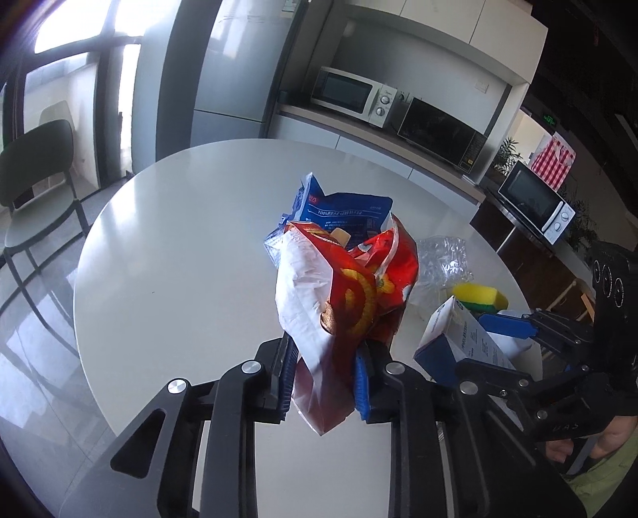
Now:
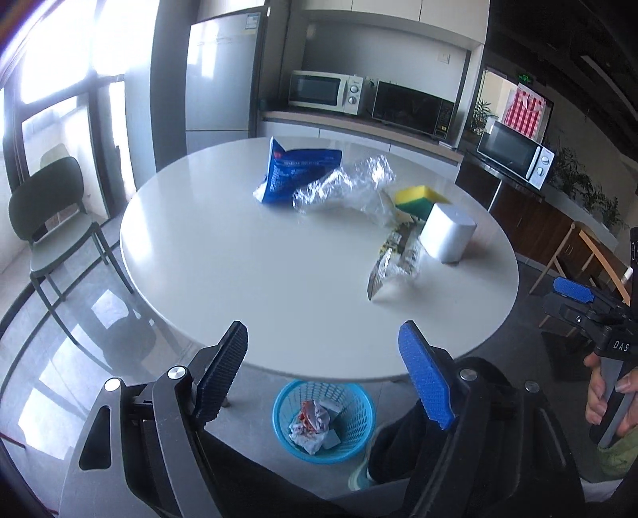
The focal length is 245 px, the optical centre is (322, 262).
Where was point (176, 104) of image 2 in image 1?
[189, 79]
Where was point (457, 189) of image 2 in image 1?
[488, 249]
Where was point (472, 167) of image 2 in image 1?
[489, 206]
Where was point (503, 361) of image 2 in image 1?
hidden
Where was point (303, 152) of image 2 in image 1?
[345, 198]
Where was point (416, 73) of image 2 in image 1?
[450, 96]
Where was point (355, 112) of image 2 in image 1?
[381, 124]
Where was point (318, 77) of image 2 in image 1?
[349, 78]
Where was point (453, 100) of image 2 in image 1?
[483, 132]
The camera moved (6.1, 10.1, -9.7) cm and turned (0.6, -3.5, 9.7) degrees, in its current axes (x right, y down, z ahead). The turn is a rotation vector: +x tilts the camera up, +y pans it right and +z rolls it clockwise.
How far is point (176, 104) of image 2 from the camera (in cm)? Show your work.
Match in image 1: (189, 79)
Lens distortion: too large to triangulate
Depth ≈ 114.0 cm
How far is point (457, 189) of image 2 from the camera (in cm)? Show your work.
Match in image 1: (488, 249)
Lens distortion: too large to triangulate
Depth ≈ 57.8 cm
